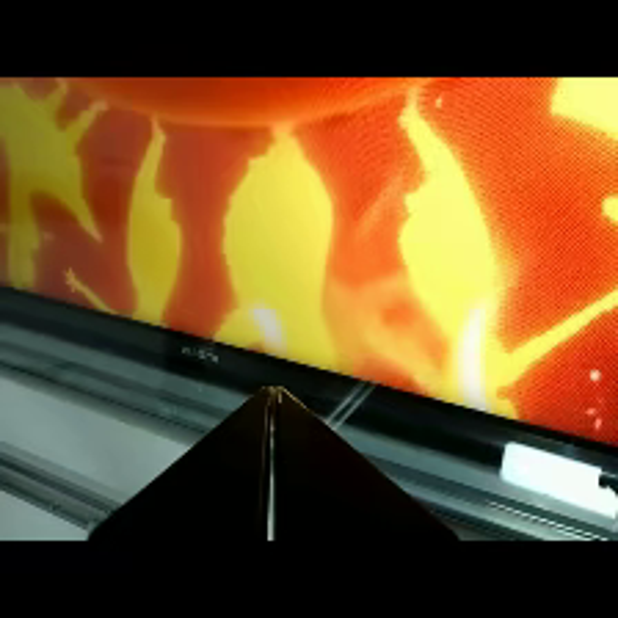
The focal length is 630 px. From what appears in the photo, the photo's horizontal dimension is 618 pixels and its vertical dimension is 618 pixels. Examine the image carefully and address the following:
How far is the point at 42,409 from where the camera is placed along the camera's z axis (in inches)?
19.68

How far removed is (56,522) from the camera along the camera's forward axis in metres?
0.527

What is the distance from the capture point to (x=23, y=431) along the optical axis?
1.713 ft

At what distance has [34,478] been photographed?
535 millimetres

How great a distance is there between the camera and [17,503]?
1.807 ft

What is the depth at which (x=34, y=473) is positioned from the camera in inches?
20.92

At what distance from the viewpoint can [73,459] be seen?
0.492m

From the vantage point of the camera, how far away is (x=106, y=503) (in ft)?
1.619

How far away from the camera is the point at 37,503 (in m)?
0.537
